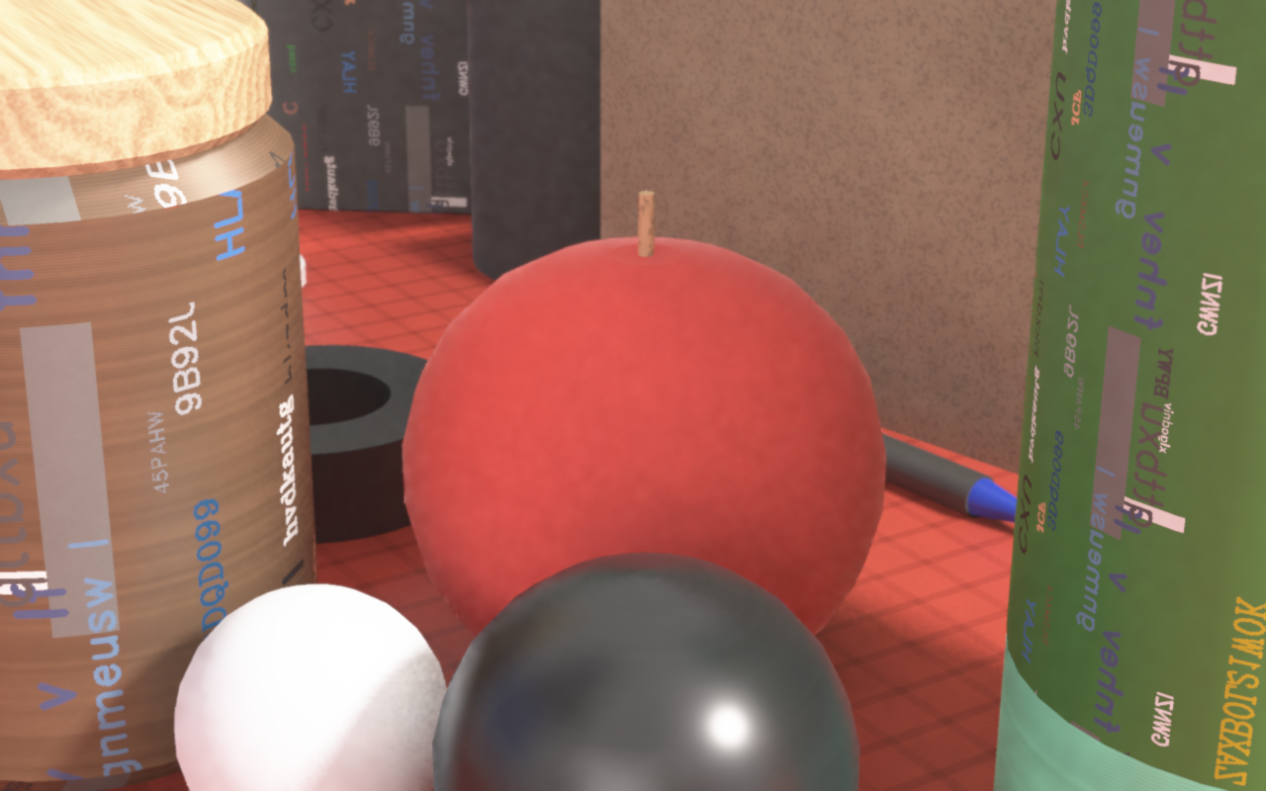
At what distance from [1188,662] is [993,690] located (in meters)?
0.107

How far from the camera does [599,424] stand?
312 millimetres

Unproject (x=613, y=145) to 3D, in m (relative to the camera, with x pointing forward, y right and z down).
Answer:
(0.501, -0.005, -0.060)

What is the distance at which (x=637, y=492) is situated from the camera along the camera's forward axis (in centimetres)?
31.1

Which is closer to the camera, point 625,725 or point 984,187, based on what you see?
point 625,725

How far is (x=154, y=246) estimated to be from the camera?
29.3 centimetres

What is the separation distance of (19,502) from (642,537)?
0.296ft

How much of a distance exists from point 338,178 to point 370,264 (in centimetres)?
5.3

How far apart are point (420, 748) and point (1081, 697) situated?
0.303 ft

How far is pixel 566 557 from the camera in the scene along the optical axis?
31.5 cm

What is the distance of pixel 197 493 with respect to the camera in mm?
310

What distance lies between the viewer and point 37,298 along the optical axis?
0.947 feet

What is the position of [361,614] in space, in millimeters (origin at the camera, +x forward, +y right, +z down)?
(298, -39, 31)

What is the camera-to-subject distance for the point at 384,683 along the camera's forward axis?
0.956 ft

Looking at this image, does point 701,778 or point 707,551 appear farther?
point 707,551

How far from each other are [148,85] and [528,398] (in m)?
0.072

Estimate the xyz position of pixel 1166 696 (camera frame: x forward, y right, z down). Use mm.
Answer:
(253, 65, 36)

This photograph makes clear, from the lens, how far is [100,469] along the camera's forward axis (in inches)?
11.81

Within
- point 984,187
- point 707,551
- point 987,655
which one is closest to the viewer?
point 707,551

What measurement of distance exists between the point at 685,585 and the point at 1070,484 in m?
0.050

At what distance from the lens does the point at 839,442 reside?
0.324 m

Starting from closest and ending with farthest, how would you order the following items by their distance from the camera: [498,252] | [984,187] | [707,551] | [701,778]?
[701,778] → [707,551] → [984,187] → [498,252]

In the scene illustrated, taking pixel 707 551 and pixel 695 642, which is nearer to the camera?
pixel 695 642
